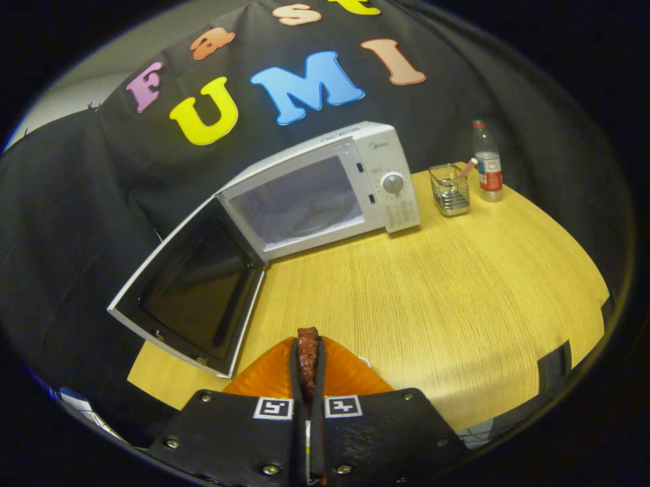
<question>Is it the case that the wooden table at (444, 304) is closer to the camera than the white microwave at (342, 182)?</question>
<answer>yes</answer>
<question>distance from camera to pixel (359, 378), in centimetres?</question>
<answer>8.7 centimetres</answer>
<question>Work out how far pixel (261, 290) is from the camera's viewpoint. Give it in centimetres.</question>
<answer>47.9 centimetres</answer>
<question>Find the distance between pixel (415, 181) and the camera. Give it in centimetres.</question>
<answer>61.4 centimetres</answer>
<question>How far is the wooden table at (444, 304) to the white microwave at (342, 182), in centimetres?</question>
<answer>34.0 centimetres</answer>
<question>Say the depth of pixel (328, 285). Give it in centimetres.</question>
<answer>41.2 centimetres</answer>
